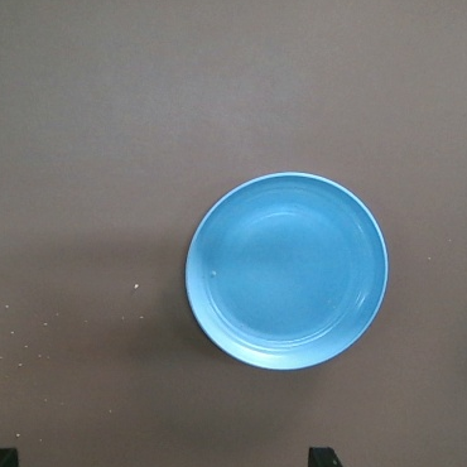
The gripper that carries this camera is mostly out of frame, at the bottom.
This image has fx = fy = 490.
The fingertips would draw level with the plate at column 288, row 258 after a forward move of 13 inches.
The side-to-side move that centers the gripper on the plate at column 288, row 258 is 4 inches right.
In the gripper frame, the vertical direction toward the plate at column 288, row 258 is up.
